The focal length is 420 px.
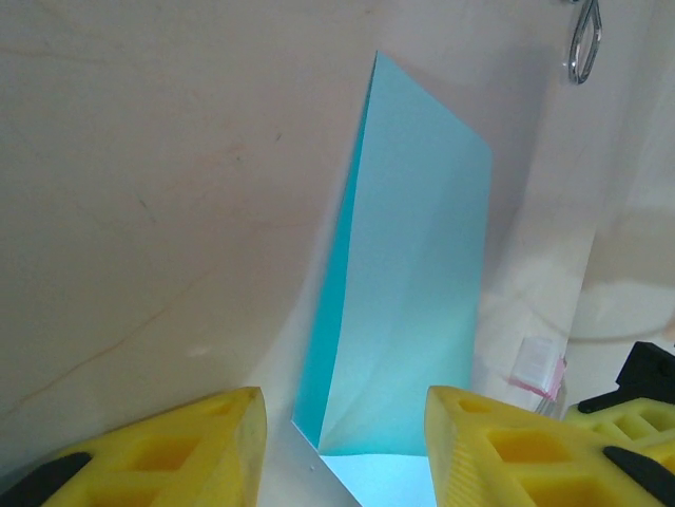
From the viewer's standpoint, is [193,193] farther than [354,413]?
No

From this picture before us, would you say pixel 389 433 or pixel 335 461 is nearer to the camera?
pixel 335 461

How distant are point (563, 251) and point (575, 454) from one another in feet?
1.264

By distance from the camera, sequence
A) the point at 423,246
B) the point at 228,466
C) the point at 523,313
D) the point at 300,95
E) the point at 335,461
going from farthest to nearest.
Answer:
the point at 523,313
the point at 423,246
the point at 335,461
the point at 300,95
the point at 228,466

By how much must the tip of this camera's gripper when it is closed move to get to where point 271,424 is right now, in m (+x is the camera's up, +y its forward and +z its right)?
(-0.009, 0.013, -0.019)

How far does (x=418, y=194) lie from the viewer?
0.455ft

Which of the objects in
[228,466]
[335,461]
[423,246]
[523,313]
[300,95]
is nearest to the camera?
[228,466]

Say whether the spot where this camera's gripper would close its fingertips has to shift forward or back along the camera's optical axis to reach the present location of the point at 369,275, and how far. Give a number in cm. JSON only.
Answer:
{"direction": "forward", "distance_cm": 3.2}

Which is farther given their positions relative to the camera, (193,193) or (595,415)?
(595,415)

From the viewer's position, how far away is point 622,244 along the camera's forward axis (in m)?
0.612

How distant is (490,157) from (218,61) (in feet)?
0.478

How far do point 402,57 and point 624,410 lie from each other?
0.151m

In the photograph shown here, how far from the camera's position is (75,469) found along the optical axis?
6.0 cm

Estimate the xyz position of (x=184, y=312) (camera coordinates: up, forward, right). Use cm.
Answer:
(-1.1, 7.8, -2.9)

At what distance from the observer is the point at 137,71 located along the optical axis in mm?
62

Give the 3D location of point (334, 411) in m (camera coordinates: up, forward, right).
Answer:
(-0.048, 0.125, -0.001)

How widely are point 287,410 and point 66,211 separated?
75mm

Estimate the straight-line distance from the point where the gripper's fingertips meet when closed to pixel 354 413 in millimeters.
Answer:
44

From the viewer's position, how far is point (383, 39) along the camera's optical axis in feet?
0.349

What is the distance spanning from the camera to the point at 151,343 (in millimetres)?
74

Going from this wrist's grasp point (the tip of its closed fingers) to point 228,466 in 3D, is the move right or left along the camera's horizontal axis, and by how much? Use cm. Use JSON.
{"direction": "left", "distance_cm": 2.0}

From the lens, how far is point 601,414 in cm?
15.6

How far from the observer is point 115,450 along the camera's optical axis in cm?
6.5

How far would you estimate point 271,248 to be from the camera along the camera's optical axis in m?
0.092

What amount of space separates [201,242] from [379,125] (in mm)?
61

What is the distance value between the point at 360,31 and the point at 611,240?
2.170 feet

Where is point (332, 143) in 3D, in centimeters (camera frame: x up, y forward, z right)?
(2.6, 10.0, -0.1)
